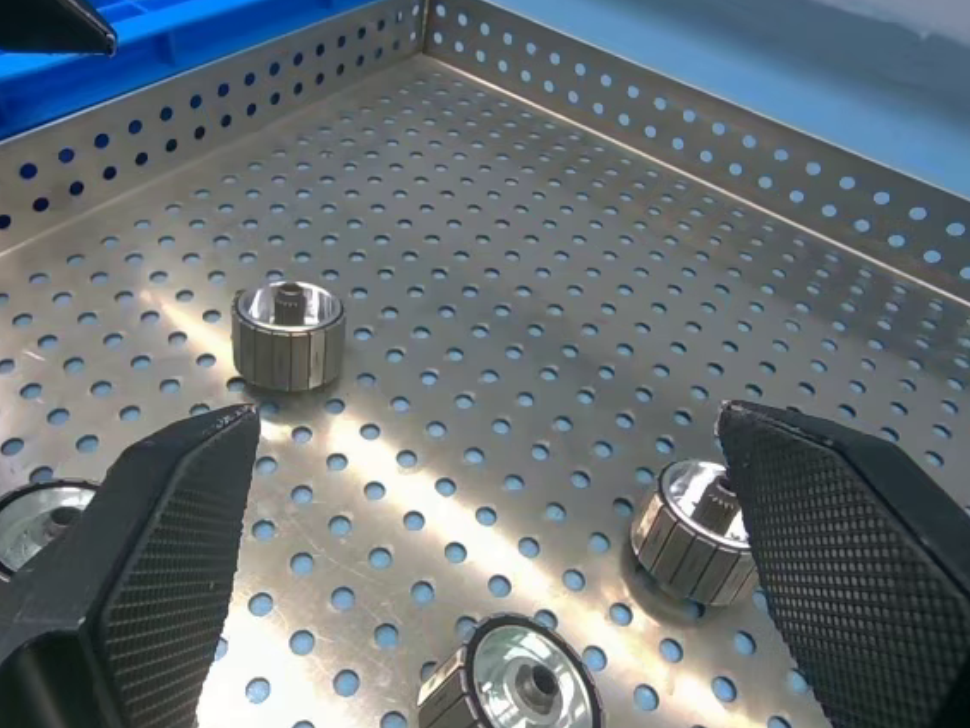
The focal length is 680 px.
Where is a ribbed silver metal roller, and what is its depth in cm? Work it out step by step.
Position in the image: (691, 541)
Edge pixels: (671, 465), (705, 603)
Size in the image = √((705 − 671)² + (603 − 465)²) = 142 px
Actual size ≈ 4.2 cm
Distance = focal length × actual size ÷ size in the image = 680 × 4.2 ÷ 142 = 20.1 cm
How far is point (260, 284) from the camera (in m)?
0.288
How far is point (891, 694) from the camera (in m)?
0.066
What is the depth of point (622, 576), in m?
0.216
